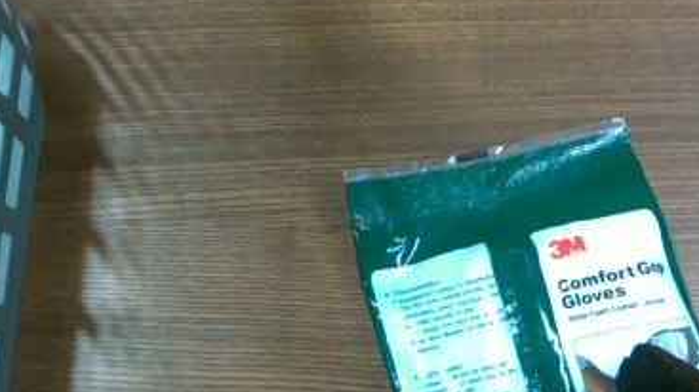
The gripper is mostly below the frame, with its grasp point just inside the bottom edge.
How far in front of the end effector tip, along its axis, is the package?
143 mm
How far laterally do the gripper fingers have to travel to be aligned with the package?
right 94 mm
